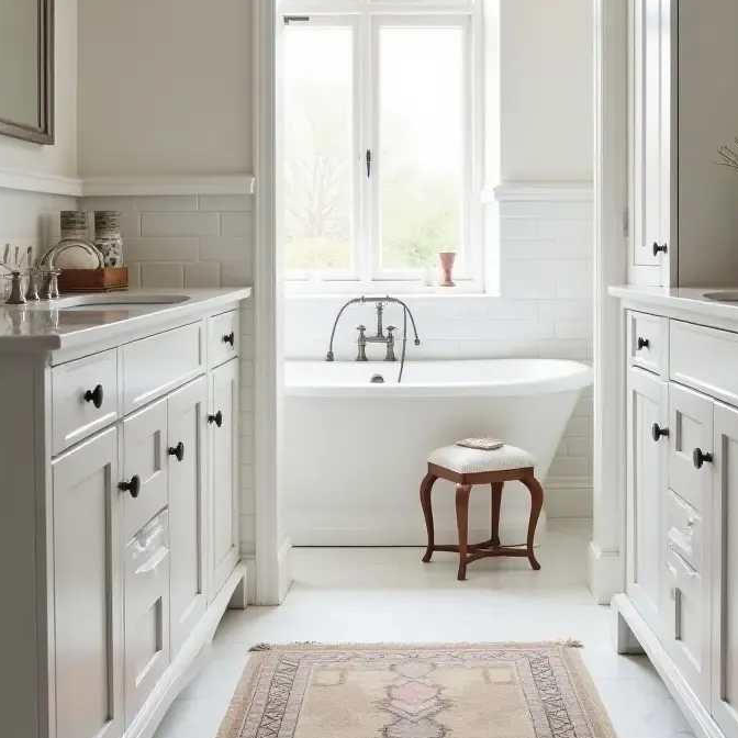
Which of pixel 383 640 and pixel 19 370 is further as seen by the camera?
pixel 383 640

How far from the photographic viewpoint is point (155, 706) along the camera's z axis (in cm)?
260

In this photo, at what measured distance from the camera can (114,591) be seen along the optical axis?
2283mm

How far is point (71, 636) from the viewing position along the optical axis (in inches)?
79.7

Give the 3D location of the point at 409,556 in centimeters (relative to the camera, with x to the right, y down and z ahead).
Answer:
(15, 71, 450)

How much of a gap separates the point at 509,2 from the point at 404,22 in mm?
565

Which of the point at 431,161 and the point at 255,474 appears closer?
the point at 255,474

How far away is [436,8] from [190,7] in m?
1.82

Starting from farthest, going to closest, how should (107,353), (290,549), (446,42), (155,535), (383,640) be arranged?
(446,42), (290,549), (383,640), (155,535), (107,353)

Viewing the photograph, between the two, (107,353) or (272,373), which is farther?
(272,373)

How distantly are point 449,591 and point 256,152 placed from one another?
1.61 metres

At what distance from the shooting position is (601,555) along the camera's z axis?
388cm

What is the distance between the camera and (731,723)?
221cm

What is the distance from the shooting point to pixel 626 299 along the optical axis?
3326 mm

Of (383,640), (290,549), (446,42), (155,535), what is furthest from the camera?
(446,42)

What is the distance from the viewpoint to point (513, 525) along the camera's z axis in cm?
462

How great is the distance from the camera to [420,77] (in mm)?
5531

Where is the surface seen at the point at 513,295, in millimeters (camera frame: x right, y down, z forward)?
(637, -322, 5250)

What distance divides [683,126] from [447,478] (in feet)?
5.29

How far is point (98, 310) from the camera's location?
104 inches

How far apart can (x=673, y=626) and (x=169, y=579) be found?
1169 mm

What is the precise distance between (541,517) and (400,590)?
3.23 ft

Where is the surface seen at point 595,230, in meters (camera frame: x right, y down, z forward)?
(0.74, -0.45, 3.88)
